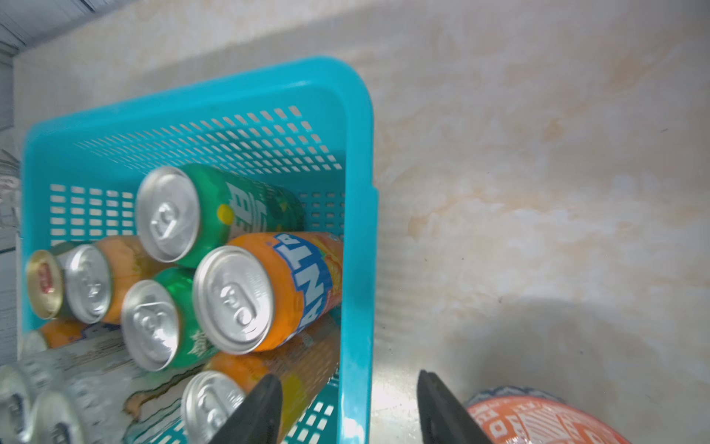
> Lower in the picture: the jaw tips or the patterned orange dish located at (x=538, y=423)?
the patterned orange dish located at (x=538, y=423)
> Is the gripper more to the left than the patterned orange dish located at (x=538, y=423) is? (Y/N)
Y
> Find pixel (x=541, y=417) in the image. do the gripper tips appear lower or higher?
higher
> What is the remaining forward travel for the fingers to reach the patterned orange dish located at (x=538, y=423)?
0.017 m
